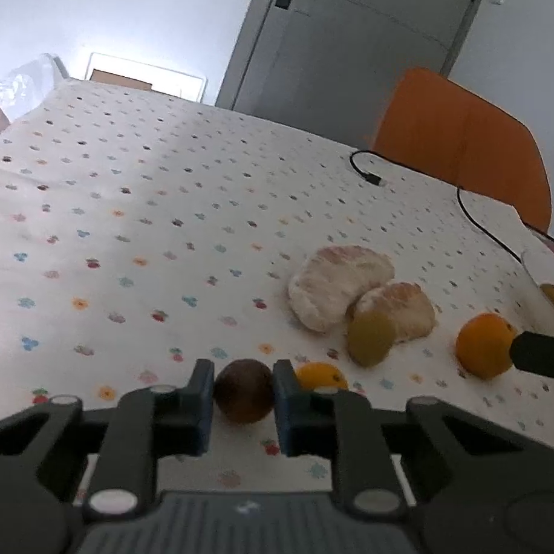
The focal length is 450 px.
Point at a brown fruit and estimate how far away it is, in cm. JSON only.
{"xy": [242, 387], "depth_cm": 14.2}
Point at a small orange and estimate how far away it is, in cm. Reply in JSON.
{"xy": [484, 341], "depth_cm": 24.1}
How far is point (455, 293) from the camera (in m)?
0.336
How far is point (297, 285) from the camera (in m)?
0.244
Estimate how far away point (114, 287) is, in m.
0.213
